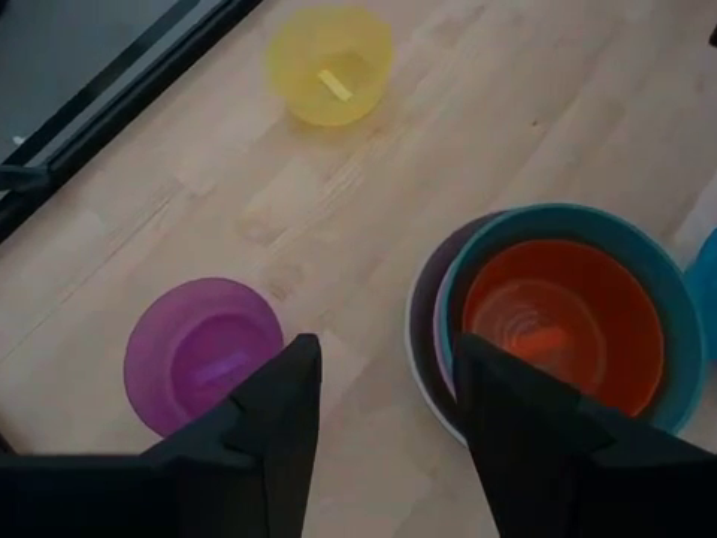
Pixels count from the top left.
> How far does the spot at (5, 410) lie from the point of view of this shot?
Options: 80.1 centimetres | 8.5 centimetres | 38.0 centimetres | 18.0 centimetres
38.0 centimetres
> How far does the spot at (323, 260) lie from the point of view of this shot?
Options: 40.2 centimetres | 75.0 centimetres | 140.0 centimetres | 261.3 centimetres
40.2 centimetres
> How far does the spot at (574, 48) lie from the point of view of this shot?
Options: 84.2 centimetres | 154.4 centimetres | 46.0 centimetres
46.0 centimetres
